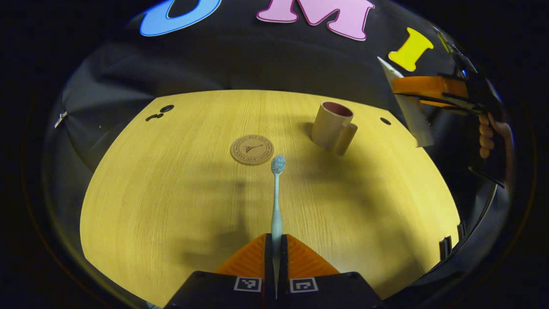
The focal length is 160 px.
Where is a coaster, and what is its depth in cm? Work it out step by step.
Position in the image: (252, 149)
Edge pixels: (230, 150), (273, 150)
Size in pixels = 273 - 230 = 43 px
Actual size ≈ 8.4 cm
Depth = focal length × actual size / size in pixels = 160 × 8.4 / 43 = 31.3 cm
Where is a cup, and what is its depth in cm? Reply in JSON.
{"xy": [332, 127], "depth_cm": 28.9}
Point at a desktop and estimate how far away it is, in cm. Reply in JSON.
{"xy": [161, 193], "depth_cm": 20.5}
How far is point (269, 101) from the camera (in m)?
0.452
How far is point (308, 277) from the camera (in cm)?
7.1
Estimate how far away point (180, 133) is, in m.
0.305
